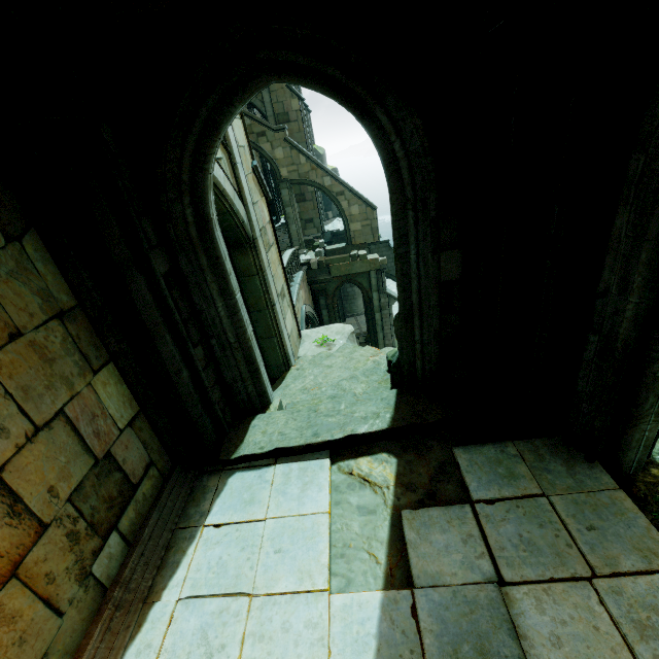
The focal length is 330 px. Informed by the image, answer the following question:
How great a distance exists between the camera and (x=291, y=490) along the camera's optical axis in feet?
14.1

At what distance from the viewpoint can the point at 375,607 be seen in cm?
308

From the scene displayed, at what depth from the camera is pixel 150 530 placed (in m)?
3.96

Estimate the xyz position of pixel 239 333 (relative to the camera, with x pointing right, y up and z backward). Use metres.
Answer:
(-1.41, -0.06, -5.16)

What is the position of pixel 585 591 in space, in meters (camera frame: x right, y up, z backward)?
(2.27, -2.33, -2.93)

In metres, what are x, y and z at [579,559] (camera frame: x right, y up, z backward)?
(2.37, -2.18, -3.12)

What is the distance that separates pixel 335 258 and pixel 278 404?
49.5 feet

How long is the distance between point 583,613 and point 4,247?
589cm

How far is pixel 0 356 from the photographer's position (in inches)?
107

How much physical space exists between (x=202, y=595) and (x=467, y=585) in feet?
8.78

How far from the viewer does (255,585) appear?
341 centimetres

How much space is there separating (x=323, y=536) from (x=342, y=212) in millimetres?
21404

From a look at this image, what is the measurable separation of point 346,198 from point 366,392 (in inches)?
739

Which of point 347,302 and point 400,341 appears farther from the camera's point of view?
point 347,302

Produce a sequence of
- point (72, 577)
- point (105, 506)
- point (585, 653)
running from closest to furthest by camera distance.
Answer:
point (585, 653), point (72, 577), point (105, 506)

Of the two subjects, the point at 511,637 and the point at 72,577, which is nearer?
the point at 511,637

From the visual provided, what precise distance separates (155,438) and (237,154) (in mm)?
6161

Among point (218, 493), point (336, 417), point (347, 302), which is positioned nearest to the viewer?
point (218, 493)

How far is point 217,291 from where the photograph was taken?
464 centimetres

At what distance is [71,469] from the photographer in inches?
125

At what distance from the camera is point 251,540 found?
3.86 meters

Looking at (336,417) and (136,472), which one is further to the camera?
(336,417)

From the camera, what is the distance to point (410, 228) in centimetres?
417
